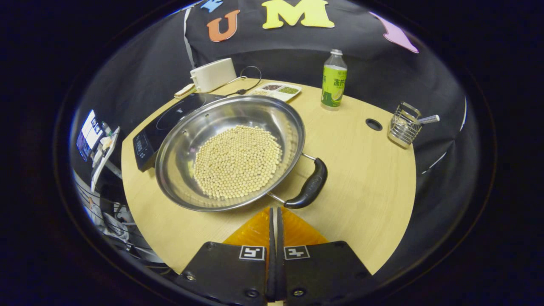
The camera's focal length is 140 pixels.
1. Report the depth value at the cooktop at (163, 127). Reply in plain English.
Seen from the camera, the cooktop at (163, 127) lies at a depth of 308 millimeters.
2. Find the distance between the table at (361, 170) and the camera. Reply in plain English.
In camera coordinates, the table at (361, 170) has a depth of 223 millimeters.
3. In terms of distance from the camera, by what margin does the spot at (219, 148) exceed the spot at (318, 165)? Reply in plain English.
The difference in camera distance, the spot at (219, 148) minus the spot at (318, 165), is 101 millimeters.
4. What is the distance between the camera and the bottle at (333, 80)? Reply in plain English.
The scene depth at the bottle at (333, 80) is 275 millimeters.
5. Straight-line distance, the table at (361, 170) to the bottle at (333, 80)? Reply in plain English.
Between the table at (361, 170) and the bottle at (333, 80), the distance is 257 millimeters.
6. What depth does the camera see the spot at (304, 115) at? Reply in plain English.
The spot at (304, 115) has a depth from the camera of 353 millimeters.
7. Measured from the camera, is the spot at (363, 142) farther than the spot at (218, 174)? Write 1 for yes and 0 for no.
1
8. Depth to the spot at (225, 187), please. Reply in plain English.
The scene depth at the spot at (225, 187) is 210 millimeters.
